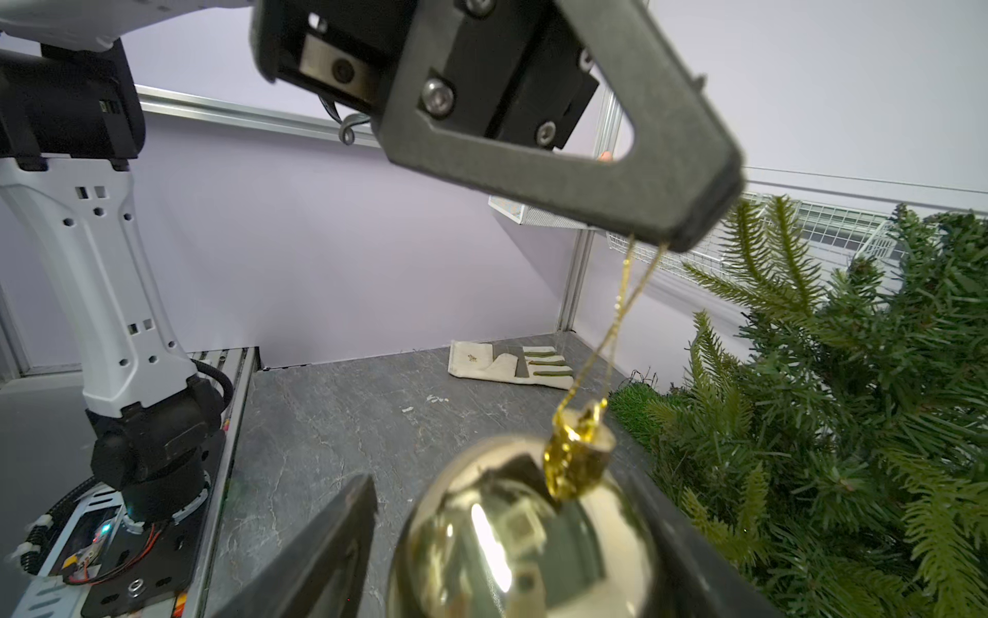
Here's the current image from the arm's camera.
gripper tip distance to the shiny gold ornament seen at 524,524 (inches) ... 1.1
